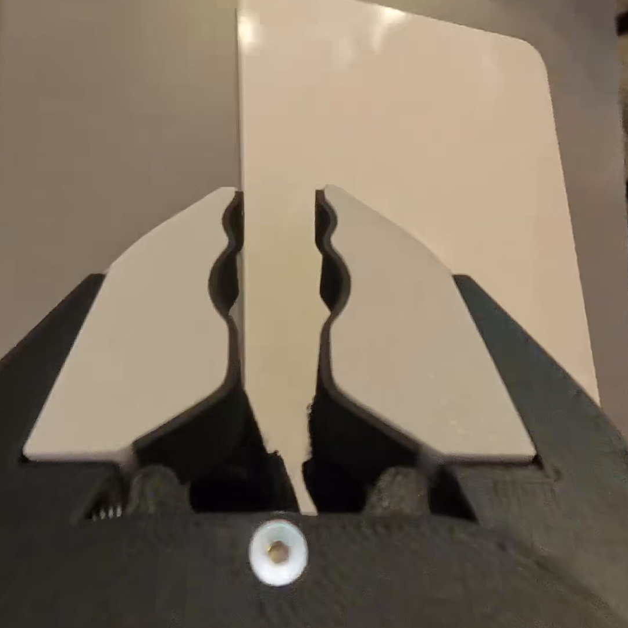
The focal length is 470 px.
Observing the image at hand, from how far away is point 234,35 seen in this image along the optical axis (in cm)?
22.9

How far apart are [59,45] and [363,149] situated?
166 millimetres

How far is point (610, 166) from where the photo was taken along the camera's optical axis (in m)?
0.346

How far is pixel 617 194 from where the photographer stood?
34.6 centimetres

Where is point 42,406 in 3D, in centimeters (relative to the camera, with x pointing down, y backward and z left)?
(1.2, -6.9, 4.0)

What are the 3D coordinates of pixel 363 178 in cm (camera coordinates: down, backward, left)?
(-8.0, -25.9, -2.7)

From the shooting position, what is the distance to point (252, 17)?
233mm

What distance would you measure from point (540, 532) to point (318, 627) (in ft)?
0.094

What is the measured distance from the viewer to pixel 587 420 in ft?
0.243

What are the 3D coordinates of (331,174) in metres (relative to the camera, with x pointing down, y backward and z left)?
(-0.080, -0.251, -0.008)

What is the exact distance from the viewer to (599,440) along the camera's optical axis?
0.072 meters

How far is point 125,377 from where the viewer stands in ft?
0.239

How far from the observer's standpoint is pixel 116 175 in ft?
0.671

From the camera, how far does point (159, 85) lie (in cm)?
21.3
